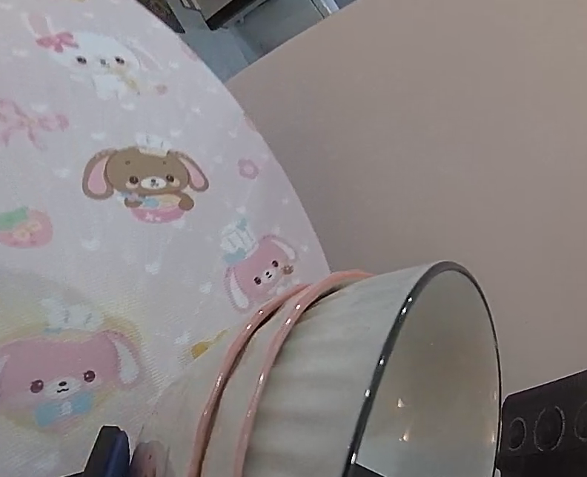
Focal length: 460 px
(1) By what amount is the point at (351, 229) deeper than the point at (294, 247)? Round it. Write numbers in words.
Solution: Fifteen centimetres.
(2) how far away is the point at (157, 248) from the camera in this shot
Round it. Write numbers in words.
Solution: Twenty-five centimetres.
(3) Along the viewing direction, how far away is the point at (202, 66)? Round it. Write numbers in words.
Solution: Thirty-six centimetres.
(4) What is the distance between the camera and the point at (382, 441)? Round it. Write numbers in words.
Solution: Fifteen centimetres.
(5) I want the one farther from the camera, the point at (416, 210) or the point at (173, 74).
Solution: The point at (416, 210).
